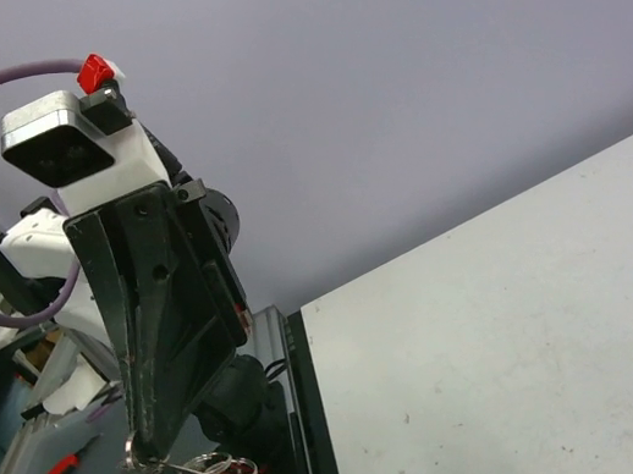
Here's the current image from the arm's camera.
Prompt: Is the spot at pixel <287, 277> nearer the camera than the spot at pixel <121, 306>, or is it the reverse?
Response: the spot at pixel <121, 306>

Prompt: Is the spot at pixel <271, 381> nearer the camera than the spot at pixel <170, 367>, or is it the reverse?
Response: the spot at pixel <170, 367>

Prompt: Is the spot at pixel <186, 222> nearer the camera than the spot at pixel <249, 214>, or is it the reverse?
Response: the spot at pixel <186, 222>

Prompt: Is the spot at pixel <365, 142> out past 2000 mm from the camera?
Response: no

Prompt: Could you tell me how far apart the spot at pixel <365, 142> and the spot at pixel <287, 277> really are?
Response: 260 mm

